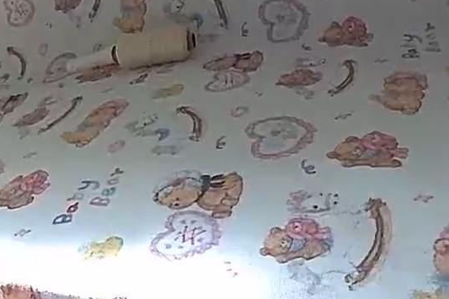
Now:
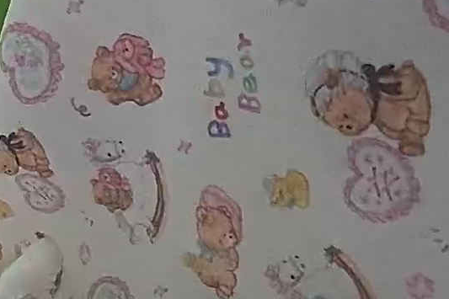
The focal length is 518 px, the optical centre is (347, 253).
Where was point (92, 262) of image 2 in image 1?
[48, 52]
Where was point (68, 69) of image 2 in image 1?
out of view
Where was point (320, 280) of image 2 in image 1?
[192, 3]
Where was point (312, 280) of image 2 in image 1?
[188, 5]
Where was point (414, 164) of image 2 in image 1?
out of view
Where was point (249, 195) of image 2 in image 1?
out of view
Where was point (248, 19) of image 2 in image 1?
out of view
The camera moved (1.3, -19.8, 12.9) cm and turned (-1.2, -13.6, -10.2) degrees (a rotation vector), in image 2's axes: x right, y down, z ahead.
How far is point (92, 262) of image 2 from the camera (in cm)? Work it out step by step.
In image 1: (48, 52)
Lens distortion: too large to triangulate
Depth ≈ 23.8 cm
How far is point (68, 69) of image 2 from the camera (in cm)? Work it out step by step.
In image 1: out of view, so can't triangulate
Depth ≈ 17.3 cm
